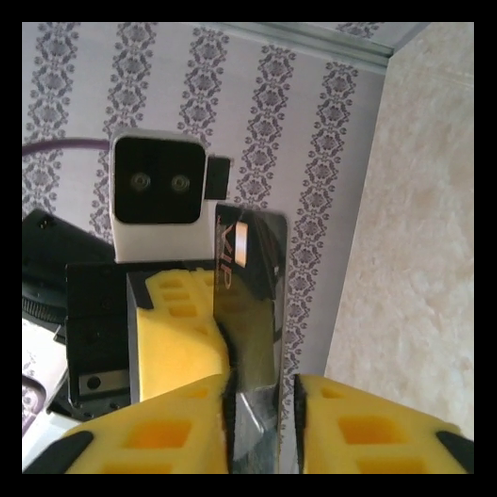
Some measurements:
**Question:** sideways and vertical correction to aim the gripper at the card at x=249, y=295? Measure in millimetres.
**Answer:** left: 4, up: 20

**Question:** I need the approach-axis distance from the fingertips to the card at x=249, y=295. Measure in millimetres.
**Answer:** 14

